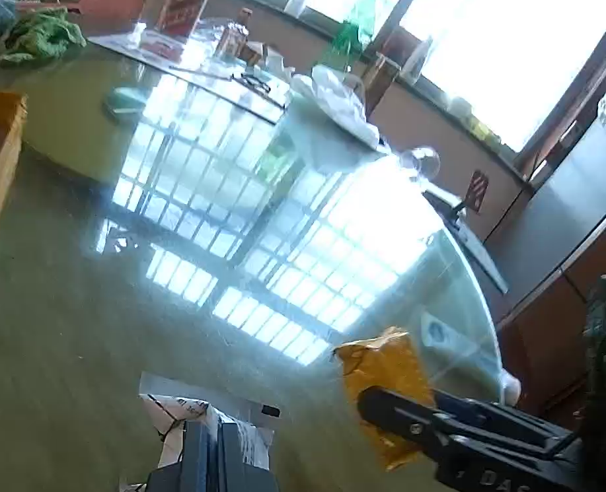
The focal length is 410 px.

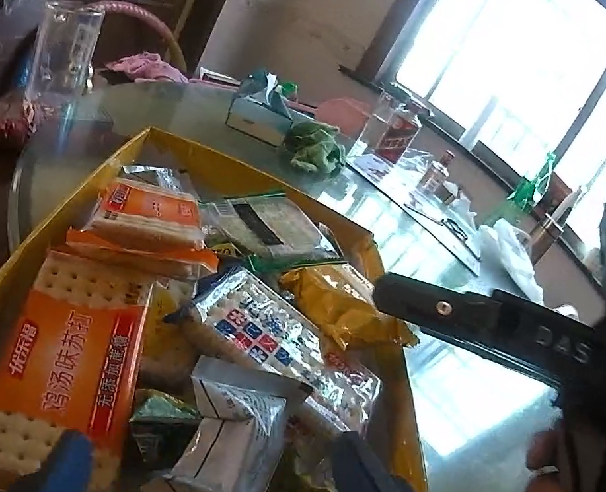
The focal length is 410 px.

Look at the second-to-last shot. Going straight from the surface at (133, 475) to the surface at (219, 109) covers 44.5 cm.
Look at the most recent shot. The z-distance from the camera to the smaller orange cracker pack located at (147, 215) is 19.5 cm.
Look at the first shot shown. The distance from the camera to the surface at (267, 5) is 146.1 cm.
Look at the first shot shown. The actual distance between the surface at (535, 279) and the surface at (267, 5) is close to 144.4 cm.
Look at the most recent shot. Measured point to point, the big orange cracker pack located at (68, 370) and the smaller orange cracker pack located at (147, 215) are 9.0 cm apart.
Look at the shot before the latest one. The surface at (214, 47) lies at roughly 79.6 cm from the camera.
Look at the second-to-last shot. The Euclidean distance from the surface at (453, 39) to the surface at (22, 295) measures 183.1 cm.
